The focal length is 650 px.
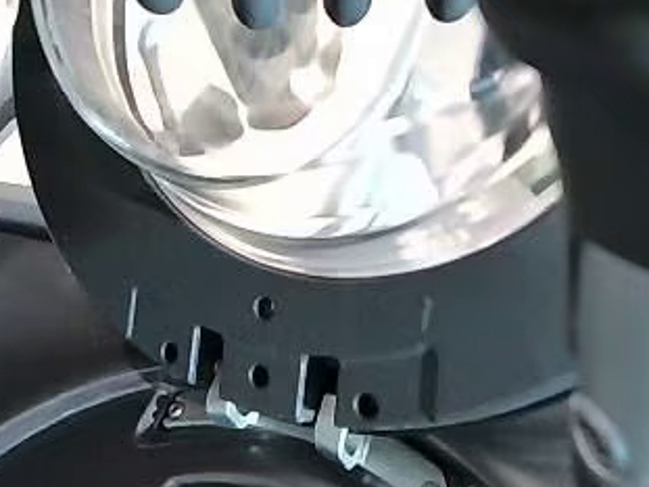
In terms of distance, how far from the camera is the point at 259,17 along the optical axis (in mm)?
185

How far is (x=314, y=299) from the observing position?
1.016 ft

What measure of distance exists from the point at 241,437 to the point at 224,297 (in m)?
0.089

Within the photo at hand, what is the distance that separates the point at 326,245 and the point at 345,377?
0.061 metres

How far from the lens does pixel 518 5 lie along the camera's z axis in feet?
0.207

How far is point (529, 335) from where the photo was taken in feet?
0.901

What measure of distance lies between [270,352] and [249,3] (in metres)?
0.187

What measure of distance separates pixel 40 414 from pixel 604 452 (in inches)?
15.87

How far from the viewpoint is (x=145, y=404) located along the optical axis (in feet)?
1.306

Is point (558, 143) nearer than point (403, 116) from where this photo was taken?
Yes

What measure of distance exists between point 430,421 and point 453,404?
13 millimetres

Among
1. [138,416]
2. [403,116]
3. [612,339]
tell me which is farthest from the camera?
[138,416]

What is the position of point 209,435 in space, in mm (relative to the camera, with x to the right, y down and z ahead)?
(-66, 109, 377)

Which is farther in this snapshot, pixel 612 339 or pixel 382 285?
pixel 382 285

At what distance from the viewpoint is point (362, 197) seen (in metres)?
0.285

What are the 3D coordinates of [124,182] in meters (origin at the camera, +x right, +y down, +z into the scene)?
(-0.109, -0.033, 0.346)

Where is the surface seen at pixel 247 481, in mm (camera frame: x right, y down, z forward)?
(-42, 128, 361)

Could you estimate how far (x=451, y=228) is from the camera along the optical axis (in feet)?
0.920

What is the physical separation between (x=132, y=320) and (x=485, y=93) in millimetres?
217

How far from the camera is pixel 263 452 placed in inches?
14.27

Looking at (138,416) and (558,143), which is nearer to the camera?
(558,143)

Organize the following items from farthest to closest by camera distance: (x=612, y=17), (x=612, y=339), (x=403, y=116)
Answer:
(x=403, y=116), (x=612, y=339), (x=612, y=17)

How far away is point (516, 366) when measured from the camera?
27.7 cm
